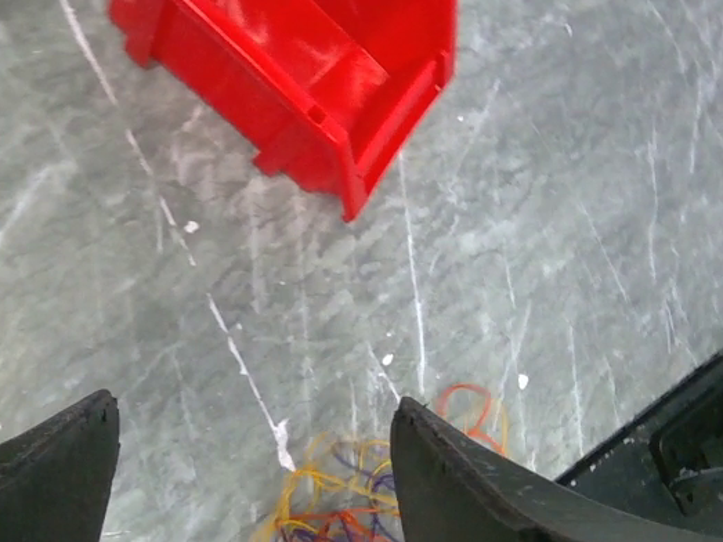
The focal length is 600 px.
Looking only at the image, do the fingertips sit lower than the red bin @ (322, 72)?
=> Yes.
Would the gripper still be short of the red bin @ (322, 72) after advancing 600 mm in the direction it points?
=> No
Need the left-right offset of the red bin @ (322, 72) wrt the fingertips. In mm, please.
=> Estimate: 30 mm to the right.
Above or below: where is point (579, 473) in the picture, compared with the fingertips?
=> Point (579, 473) appears below the fingertips in the picture.
